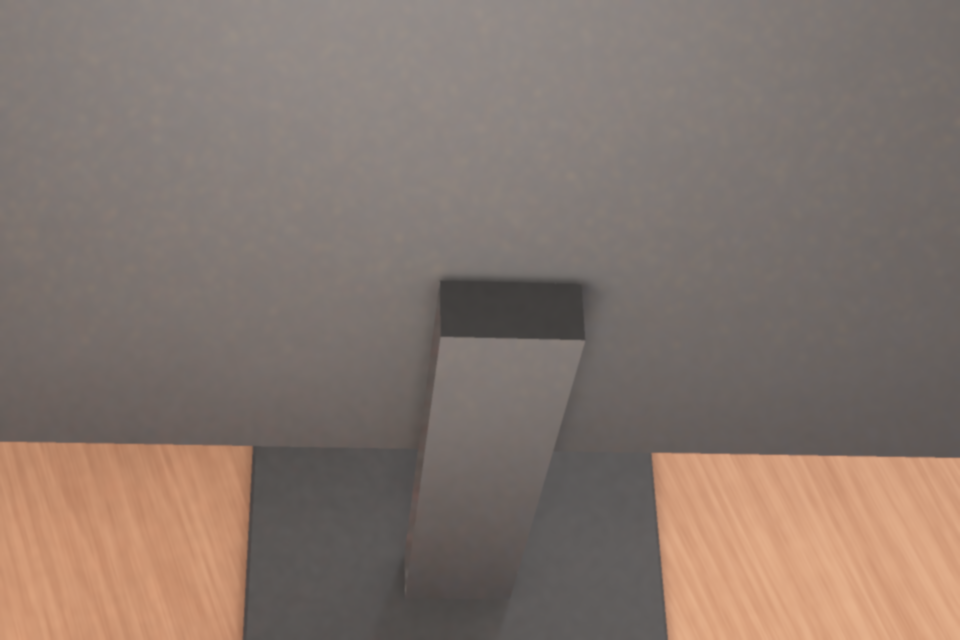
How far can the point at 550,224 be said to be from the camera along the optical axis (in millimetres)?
588

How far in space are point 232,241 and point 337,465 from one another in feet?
0.977

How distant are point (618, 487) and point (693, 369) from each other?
206 mm

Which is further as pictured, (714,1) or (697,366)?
(697,366)

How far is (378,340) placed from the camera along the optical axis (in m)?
0.658

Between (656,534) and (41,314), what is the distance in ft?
1.228

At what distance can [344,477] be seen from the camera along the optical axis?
34.12 inches

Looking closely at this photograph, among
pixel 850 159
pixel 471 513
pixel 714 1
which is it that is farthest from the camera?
pixel 471 513

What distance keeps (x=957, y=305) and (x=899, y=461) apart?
286 millimetres

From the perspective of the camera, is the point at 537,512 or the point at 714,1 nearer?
the point at 714,1

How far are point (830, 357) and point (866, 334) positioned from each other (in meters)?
0.022

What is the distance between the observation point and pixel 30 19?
1.595 ft

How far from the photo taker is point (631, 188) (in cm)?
57.0

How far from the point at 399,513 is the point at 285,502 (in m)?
0.061

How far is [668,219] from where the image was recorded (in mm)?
587

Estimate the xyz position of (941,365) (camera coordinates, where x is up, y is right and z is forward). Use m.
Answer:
(-0.019, 0.198, 0.688)

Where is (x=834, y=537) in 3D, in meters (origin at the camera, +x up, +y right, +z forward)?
(-0.120, 0.195, 0.886)

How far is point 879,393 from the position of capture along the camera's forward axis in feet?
2.325

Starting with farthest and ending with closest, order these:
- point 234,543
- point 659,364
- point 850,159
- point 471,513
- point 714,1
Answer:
point 234,543
point 471,513
point 659,364
point 850,159
point 714,1

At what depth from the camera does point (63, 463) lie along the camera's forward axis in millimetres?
867

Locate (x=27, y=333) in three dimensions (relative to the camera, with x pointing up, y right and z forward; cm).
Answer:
(-0.5, -18.2, 64.6)

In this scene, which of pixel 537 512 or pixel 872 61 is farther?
pixel 537 512

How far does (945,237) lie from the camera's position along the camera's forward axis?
602mm
